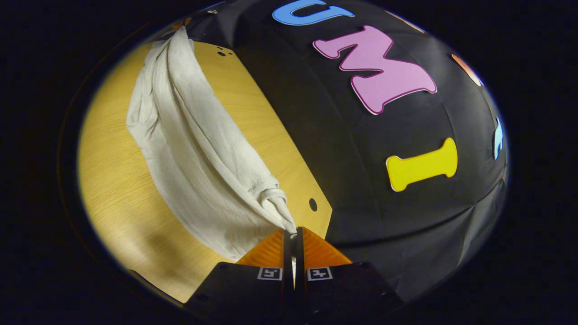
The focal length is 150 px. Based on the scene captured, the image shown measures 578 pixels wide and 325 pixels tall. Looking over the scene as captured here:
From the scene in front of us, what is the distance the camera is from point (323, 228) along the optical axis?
0.498m

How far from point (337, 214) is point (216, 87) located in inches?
29.24

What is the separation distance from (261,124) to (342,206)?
0.508 meters

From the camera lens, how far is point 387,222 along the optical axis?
45.4 cm

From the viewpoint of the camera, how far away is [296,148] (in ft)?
1.898

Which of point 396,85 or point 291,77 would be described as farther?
point 291,77

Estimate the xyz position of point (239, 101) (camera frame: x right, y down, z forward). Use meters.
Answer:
(-0.168, -0.242, 0.412)

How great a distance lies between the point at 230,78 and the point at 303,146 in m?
0.432

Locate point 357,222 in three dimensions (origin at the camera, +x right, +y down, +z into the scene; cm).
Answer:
(28.9, 27.3, 52.6)

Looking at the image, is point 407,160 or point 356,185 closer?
point 407,160

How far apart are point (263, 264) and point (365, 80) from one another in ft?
1.589

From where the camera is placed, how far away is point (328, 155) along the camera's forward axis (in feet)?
1.688

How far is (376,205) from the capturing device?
1.597ft

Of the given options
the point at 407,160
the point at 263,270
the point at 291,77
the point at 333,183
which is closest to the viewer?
the point at 263,270

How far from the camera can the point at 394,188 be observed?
1.357 feet

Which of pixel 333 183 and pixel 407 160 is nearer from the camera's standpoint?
pixel 407 160

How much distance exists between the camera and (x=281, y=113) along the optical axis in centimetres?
53.7

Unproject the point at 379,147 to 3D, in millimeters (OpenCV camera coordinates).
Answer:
(282, -68, 388)

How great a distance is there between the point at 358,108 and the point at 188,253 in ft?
1.822

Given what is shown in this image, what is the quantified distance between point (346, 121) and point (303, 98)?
0.174 m

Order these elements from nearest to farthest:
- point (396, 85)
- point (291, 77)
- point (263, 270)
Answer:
point (263, 270) < point (396, 85) < point (291, 77)

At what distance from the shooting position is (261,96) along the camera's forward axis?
52.7cm

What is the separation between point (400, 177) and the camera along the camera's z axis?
383mm
